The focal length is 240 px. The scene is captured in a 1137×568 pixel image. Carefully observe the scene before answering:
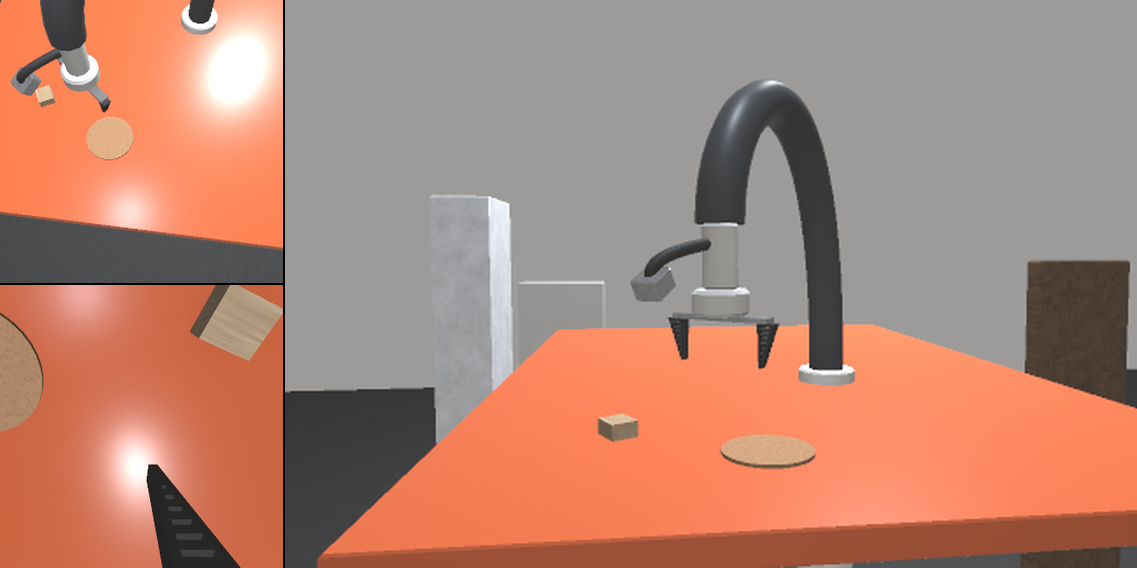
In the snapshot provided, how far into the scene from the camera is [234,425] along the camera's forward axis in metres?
0.211

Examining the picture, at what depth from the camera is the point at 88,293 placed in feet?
0.460

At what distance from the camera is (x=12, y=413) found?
0.571 ft

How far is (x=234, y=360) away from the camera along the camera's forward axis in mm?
179

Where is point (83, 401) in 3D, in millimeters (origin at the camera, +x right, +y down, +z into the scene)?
(-46, -20, 181)

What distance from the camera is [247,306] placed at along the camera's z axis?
141mm

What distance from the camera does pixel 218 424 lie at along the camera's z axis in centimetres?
20.8

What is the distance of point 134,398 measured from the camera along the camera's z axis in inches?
7.29

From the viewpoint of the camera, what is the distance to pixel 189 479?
9.44 inches

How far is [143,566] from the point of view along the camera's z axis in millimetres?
315

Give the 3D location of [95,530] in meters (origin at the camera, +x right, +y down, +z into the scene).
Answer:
(-0.051, 0.111, 0.268)

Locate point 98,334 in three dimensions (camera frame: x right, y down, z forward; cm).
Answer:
(-2.9, -6.2, 15.5)
